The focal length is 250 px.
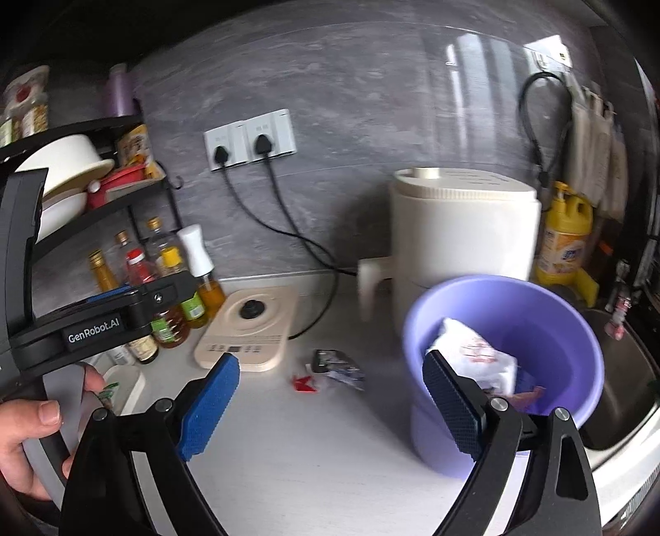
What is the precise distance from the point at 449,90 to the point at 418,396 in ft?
1.600

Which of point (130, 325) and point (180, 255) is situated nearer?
point (130, 325)

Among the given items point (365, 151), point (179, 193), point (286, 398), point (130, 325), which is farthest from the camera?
point (179, 193)

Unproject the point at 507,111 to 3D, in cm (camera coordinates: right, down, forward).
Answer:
(35.0, -33.8, 32.0)

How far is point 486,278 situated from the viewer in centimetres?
23.8

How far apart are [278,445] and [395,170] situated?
1.570 feet

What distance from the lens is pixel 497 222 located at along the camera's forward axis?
227mm

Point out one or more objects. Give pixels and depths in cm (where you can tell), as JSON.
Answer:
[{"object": "white bag", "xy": [474, 354], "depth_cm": 21.1}, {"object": "dark crumpled wrapper", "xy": [336, 365], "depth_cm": 31.9}, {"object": "sink", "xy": [618, 371]}, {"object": "red wrapper", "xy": [305, 383], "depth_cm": 35.4}, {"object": "purple bin", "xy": [501, 325], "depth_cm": 25.0}]

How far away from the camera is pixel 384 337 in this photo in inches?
16.51

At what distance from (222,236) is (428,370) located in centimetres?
52.0

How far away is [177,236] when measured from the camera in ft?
1.567

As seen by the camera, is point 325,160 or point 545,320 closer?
point 545,320

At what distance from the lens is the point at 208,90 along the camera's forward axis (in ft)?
1.144

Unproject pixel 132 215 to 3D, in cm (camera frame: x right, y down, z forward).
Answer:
(-49.8, -17.0, 48.1)

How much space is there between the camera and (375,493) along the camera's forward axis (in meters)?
0.204

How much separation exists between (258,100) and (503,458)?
0.530 meters

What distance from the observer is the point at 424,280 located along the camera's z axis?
29.0 centimetres

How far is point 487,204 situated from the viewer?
21.9cm
